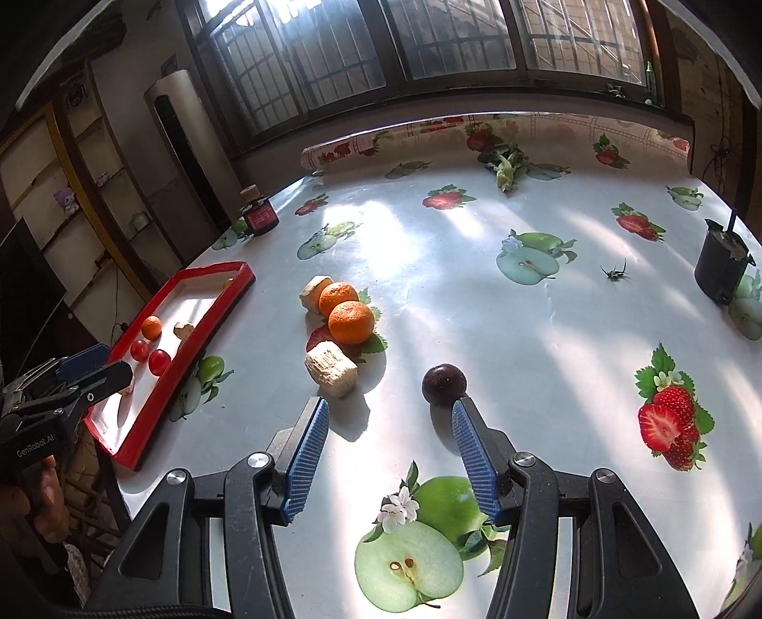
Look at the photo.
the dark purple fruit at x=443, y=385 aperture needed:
26 millimeters
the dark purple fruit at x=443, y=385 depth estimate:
168 millimeters
